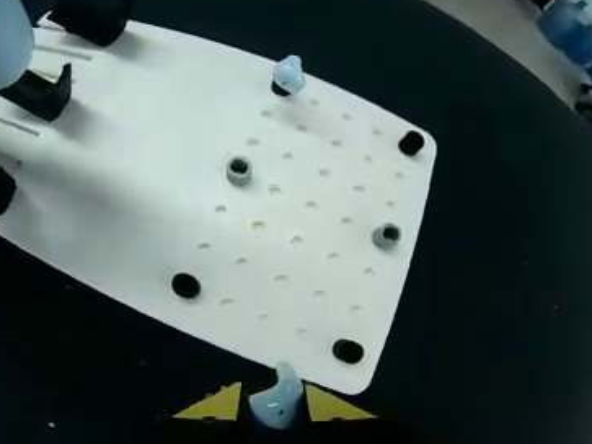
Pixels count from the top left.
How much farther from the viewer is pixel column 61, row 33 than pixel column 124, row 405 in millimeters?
38
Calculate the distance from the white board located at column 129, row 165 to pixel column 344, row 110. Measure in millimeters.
123
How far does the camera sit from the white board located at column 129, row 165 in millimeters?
160
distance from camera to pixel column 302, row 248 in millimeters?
167
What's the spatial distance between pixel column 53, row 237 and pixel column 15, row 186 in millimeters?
39
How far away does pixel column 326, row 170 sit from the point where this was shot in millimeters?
181
